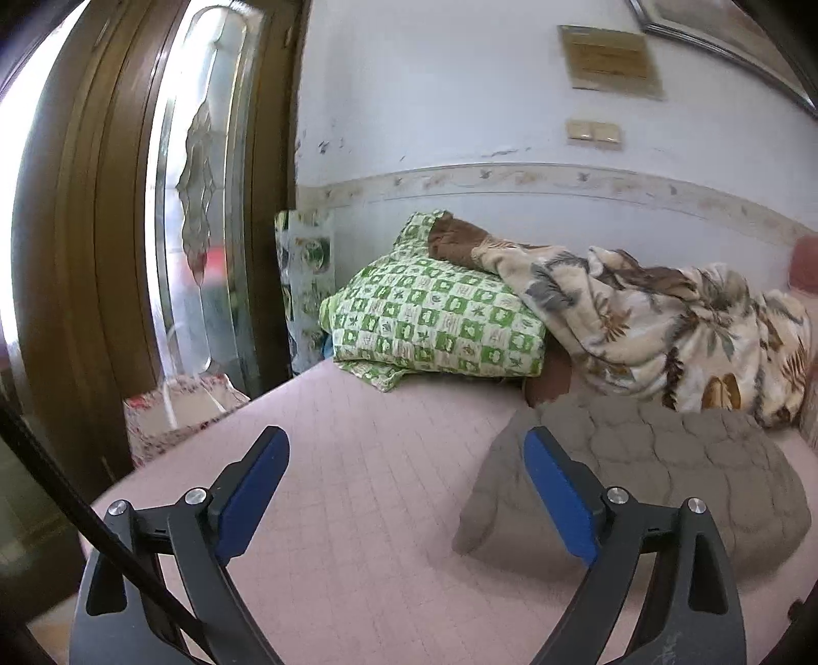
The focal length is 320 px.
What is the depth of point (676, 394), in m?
0.477
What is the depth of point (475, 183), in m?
0.863
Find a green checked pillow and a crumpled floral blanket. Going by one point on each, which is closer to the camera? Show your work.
Green checked pillow: at (435, 317), depth: about 63.2 cm
Crumpled floral blanket: at (665, 317), depth: about 52.4 cm
Compare the depths: 52.4 < 63.2
Closer: crumpled floral blanket
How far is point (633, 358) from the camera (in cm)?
51.9
